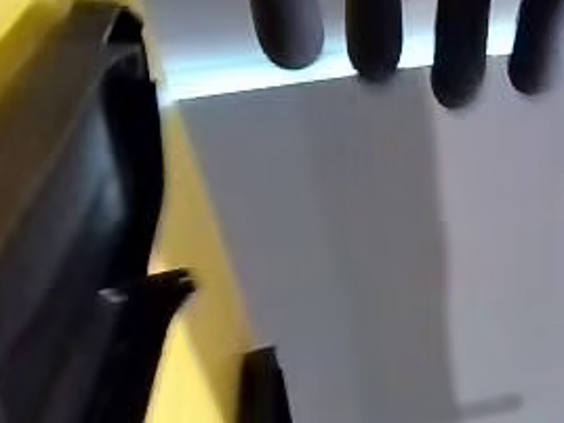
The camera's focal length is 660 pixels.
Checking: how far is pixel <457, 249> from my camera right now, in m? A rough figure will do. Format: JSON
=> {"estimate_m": 1.02}
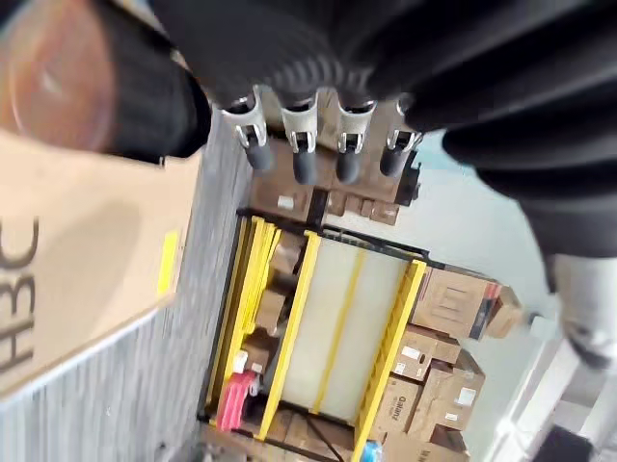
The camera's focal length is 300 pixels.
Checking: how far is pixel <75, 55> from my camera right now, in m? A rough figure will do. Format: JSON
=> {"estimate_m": 0.31}
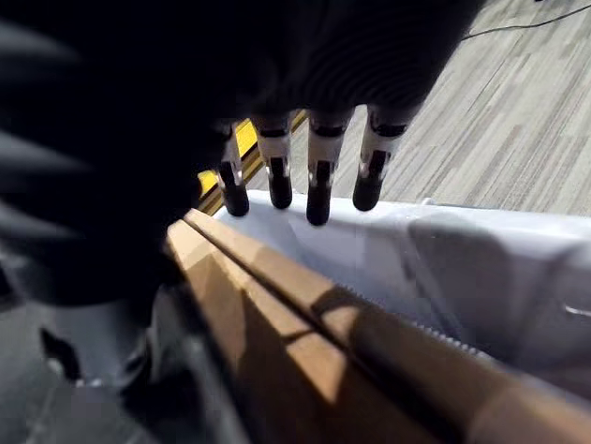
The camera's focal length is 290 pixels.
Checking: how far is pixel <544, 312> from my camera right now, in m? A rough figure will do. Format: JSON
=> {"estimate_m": 0.12}
